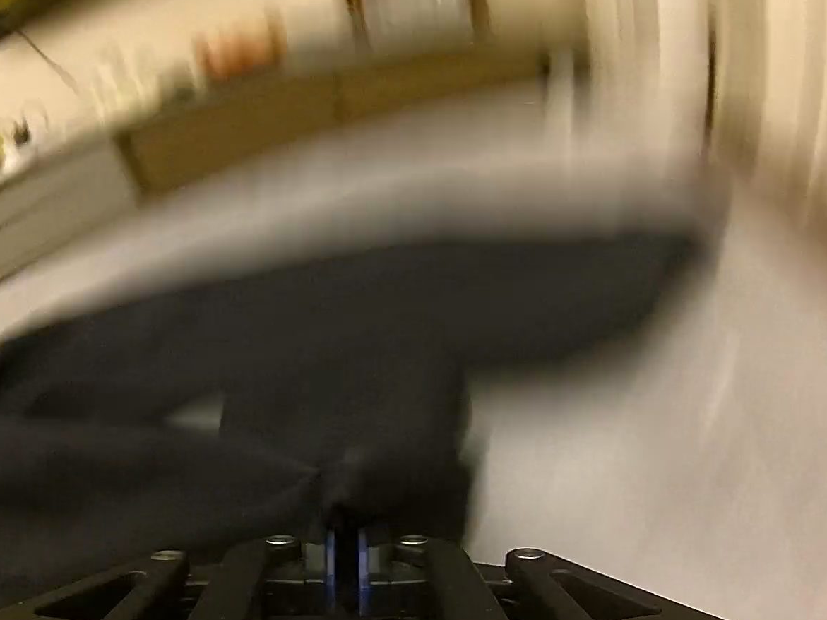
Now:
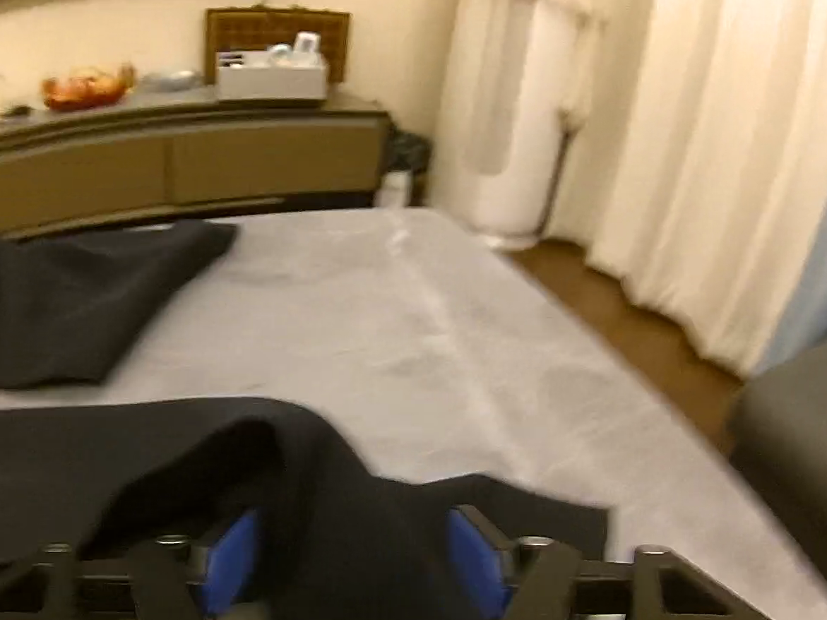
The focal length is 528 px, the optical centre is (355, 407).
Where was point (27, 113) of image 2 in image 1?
[190, 95]
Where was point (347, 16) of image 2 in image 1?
out of view
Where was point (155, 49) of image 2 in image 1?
[296, 20]
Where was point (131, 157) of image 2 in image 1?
[302, 118]
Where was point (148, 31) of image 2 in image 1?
[285, 1]
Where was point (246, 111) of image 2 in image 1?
[403, 60]
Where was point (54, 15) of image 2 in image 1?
[187, 3]
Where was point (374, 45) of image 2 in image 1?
out of view
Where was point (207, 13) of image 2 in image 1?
out of view
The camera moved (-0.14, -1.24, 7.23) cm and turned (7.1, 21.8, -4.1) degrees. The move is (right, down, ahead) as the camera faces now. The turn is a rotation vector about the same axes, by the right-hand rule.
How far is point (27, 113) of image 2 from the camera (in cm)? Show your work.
Match in image 1: (190, 95)
Lens distortion: too large to triangulate
Estimated depth ≈ 100.8 cm
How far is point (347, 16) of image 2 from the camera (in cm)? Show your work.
Match in image 1: out of view, so can't triangulate
Estimated depth ≈ 129.0 cm
